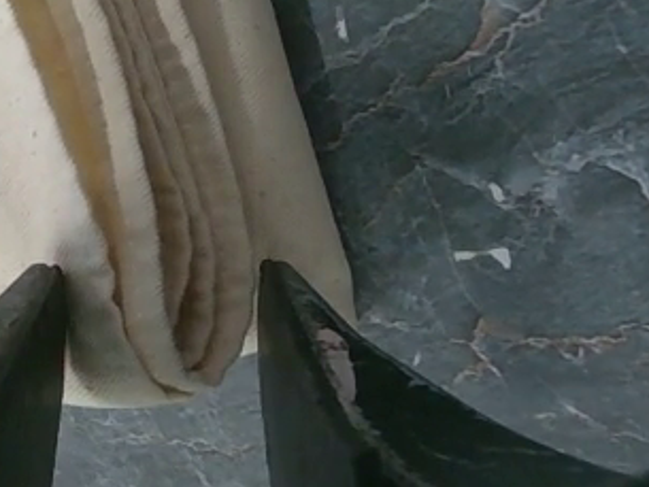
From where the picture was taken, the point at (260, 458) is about 0.19 m away.
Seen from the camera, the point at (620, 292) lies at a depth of 0.14 m.
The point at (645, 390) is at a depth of 0.14 m.
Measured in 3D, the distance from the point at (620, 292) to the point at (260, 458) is 0.08 m.
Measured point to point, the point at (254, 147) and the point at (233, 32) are 0.02 m apart.
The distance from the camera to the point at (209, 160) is 0.14 m.
